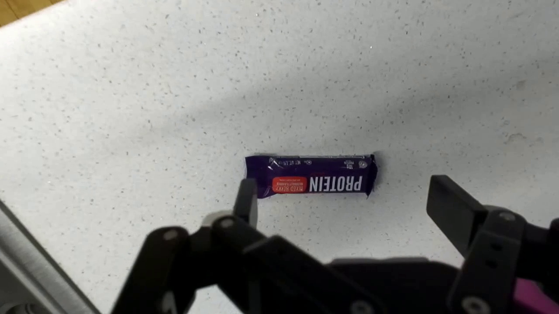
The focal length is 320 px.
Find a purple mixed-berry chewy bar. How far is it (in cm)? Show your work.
Pixel: (286, 175)
Endpoints: (247, 176), (376, 175)
Size in pixels = √((376 − 247)² + (176 − 175)²) = 129 px
Real size ≈ 13.5 cm
Depth = focal length × real size ÷ size in pixels = 320 × 13.5 ÷ 129 = 33.5 cm
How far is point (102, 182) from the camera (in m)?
0.318
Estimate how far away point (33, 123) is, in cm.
28.9
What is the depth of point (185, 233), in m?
0.107
